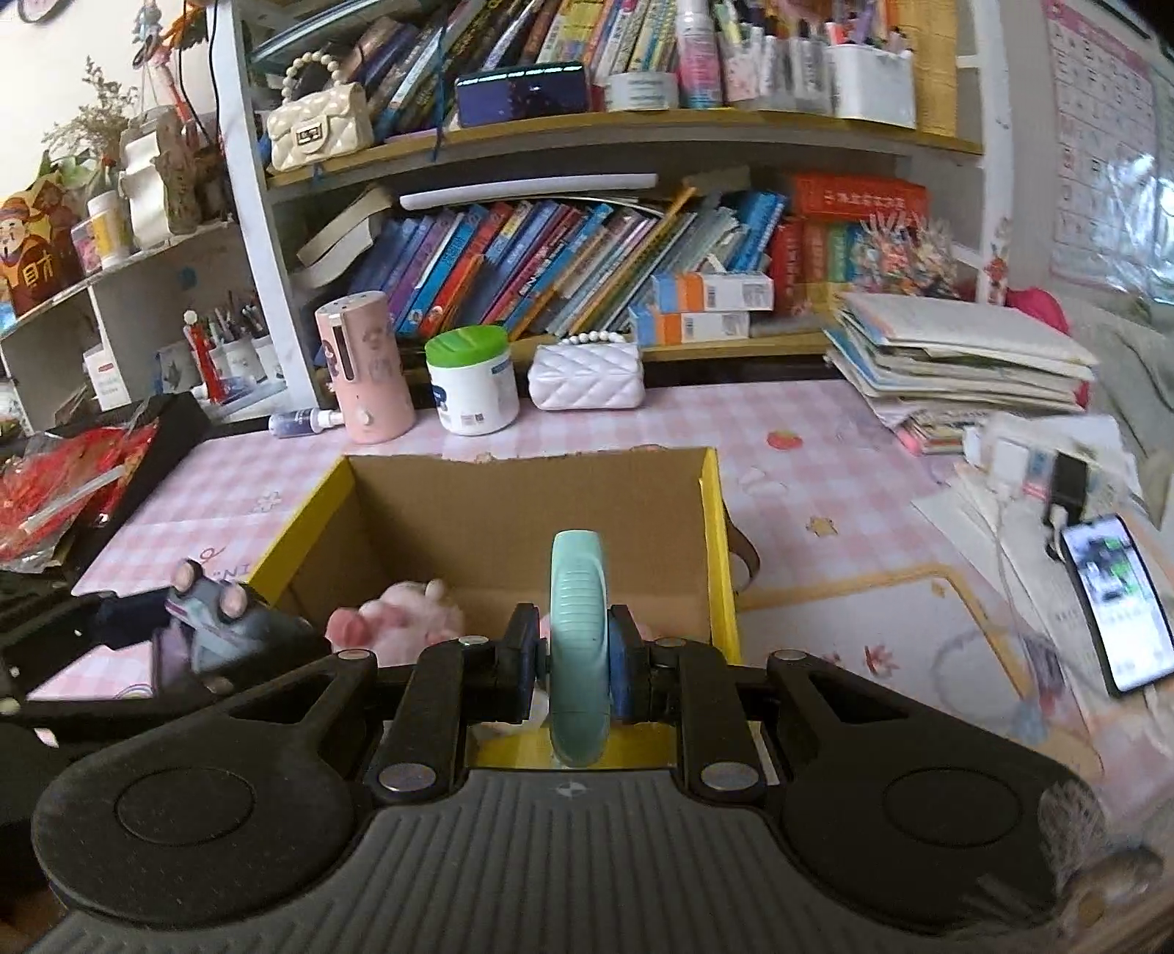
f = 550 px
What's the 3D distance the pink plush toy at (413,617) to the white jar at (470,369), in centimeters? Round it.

It comes to 32cm.

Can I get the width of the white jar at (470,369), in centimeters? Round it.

Looks like 9cm.

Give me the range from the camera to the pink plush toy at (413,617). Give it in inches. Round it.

It's roughly 11in from the lens.

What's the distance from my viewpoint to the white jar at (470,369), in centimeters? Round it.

That's 55cm.

